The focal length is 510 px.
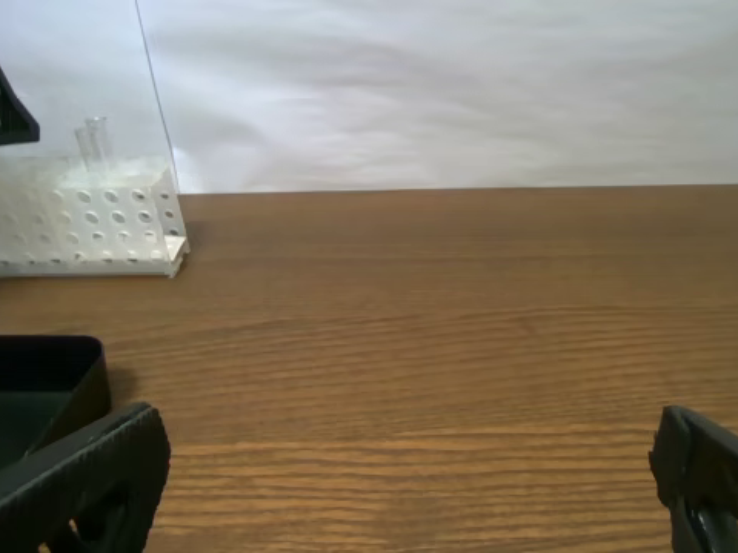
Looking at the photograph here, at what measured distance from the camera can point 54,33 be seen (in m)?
0.541

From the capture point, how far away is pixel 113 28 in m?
0.539

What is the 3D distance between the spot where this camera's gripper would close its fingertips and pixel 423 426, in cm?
22.6

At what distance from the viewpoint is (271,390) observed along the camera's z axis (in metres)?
0.346

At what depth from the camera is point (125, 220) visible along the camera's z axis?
44.9cm

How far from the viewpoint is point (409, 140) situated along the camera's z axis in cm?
59.9

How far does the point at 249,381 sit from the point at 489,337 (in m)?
0.180

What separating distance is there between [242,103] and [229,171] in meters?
0.083

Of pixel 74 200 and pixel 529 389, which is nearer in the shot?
pixel 529 389

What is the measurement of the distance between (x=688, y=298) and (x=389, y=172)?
0.356 metres

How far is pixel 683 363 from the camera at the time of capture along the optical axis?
34.9 centimetres

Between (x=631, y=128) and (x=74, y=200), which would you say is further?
(x=631, y=128)

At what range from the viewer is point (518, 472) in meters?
0.281

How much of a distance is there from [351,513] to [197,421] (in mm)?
120

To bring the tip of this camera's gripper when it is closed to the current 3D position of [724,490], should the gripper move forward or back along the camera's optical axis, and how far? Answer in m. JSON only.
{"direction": "back", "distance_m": 0.027}

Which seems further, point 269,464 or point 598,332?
point 598,332

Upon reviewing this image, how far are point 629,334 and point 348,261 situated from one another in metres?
0.255

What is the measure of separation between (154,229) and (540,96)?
1.417 ft

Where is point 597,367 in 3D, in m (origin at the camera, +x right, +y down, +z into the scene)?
(0.165, 0.066, 0.351)

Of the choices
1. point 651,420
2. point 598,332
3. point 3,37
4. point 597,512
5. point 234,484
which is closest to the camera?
point 597,512

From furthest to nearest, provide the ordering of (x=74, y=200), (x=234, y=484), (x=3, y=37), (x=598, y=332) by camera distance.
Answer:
1. (x=3, y=37)
2. (x=74, y=200)
3. (x=598, y=332)
4. (x=234, y=484)

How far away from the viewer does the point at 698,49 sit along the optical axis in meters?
0.534

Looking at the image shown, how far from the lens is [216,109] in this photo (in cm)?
58.0

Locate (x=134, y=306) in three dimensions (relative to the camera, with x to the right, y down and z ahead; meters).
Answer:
(-0.196, 0.025, 0.437)

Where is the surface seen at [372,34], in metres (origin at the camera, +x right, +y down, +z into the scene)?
(0.005, -0.257, 0.536)

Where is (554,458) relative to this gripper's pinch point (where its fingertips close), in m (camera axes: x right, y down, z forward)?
(0.101, 0.076, 0.189)

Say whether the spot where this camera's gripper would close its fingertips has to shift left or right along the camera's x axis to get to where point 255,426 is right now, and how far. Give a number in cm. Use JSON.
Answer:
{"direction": "left", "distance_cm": 7.8}
